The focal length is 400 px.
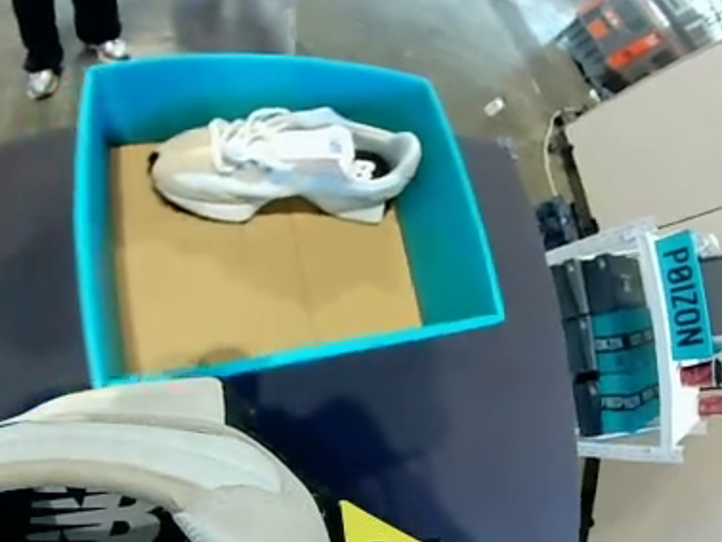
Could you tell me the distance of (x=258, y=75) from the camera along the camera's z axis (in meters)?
0.376

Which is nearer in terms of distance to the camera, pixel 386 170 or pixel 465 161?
pixel 386 170

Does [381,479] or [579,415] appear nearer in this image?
[381,479]

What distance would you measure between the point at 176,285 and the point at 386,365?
260 mm

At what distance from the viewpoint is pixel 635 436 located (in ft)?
3.844

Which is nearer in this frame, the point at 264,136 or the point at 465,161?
the point at 264,136

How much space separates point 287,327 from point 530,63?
3082mm

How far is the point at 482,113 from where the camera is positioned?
2051 millimetres

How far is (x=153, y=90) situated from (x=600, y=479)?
7.289 feet

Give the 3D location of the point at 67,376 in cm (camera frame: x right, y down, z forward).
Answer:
(-29.3, 9.3, 31.5)

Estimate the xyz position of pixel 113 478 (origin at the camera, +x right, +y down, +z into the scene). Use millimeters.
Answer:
(-47, 37, 58)

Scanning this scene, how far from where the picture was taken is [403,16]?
2070 mm

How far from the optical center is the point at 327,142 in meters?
0.401

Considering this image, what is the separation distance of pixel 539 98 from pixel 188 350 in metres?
2.859

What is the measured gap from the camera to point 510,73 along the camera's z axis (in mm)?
2383

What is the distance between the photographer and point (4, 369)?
0.284 m

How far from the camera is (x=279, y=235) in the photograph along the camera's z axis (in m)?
0.456
